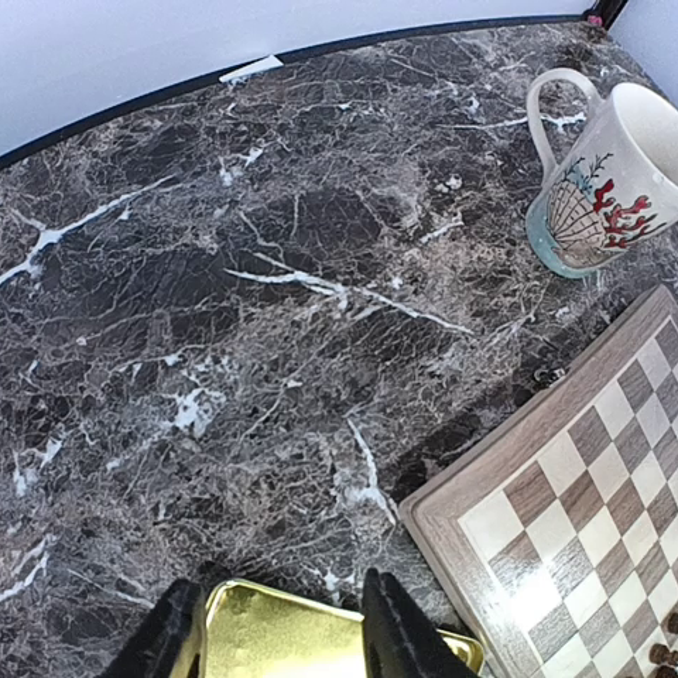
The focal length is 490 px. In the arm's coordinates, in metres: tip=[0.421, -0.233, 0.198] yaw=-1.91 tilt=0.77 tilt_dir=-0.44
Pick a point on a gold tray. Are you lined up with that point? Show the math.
Gold tray: pixel (264, 632)
Spot straight below the gripper: (252, 542)
Gap right in the picture ≈ 0.006 m
Gap up in the picture ≈ -0.054 m
Picture right, in the arm's axes = (cos(yaw), sin(yaw)) = (cos(-1.91), sin(-1.91)) = (-0.333, -0.943)
Picture up, in the arm's axes = (-sin(yaw), cos(yaw)) = (0.943, -0.333)
Move = gap right × picture right + gap up × picture up = 0.006 × (-0.333, -0.943) + (-0.054) × (0.943, -0.333) = (-0.053, 0.012) m
Goal = tip + move = (0.421, -0.233) + (-0.053, 0.012) = (0.368, -0.221) m
Length of the move = √((-0.053)² + 0.012²) = 0.054 m
Lined up (within 0.02 m)? 0.054 ≥ 0.02, so no
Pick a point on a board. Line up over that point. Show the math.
Board: pixel (569, 533)
Spot straight below the gripper: (252, 542)
Gap right in the picture ≈ 0.193 m
Gap up in the picture ≈ -0.011 m
Picture right, in the arm's axes = (cos(yaw), sin(yaw)) = (cos(-1.91), sin(-1.91)) = (-0.333, -0.943)
Picture up, in the arm's axes = (-sin(yaw), cos(yaw)) = (0.943, -0.333)
Move = gap right × picture right + gap up × picture up = 0.193 × (-0.333, -0.943) + (-0.011) × (0.943, -0.333) = (-0.075, -0.178) m
Goal = tip + move = (0.421, -0.233) + (-0.075, -0.178) = (0.346, -0.411) m
Length of the move = √((-0.075)² + (-0.178)²) = 0.193 m
Lined up already (within 0.02 m)? 0.193 ≥ 0.02, so no
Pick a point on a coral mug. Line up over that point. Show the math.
Coral mug: pixel (639, 170)
Spot straight below the gripper: (252, 542)
Gap right in the picture ≈ 0.213 m
Gap up in the picture ≈ 0.180 m
Picture right, in the arm's axes = (cos(yaw), sin(yaw)) = (cos(-1.91), sin(-1.91)) = (-0.333, -0.943)
Picture up, in the arm's axes = (-sin(yaw), cos(yaw)) = (0.943, -0.333)
Move = gap right × picture right + gap up × picture up = 0.213 × (-0.333, -0.943) + 0.180 × (0.943, -0.333) = (0.099, -0.261) m
Goal = tip + move = (0.421, -0.233) + (0.099, -0.261) = (0.520, -0.494) m
Length of the move = √(0.099² + (-0.261)²) = 0.279 m
Lined up already (within 0.02 m)? 0.279 ≥ 0.02, so no
